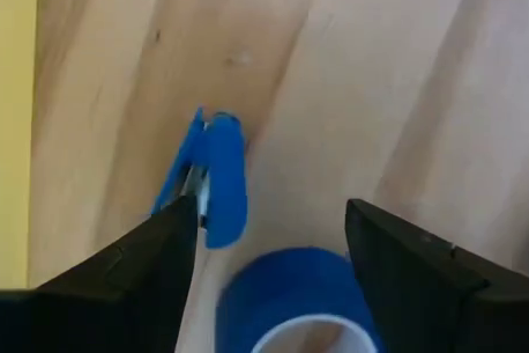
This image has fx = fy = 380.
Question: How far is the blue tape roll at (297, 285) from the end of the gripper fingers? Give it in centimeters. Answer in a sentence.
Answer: The blue tape roll at (297, 285) is located 3.1 centimeters from the end effector's fingertips.

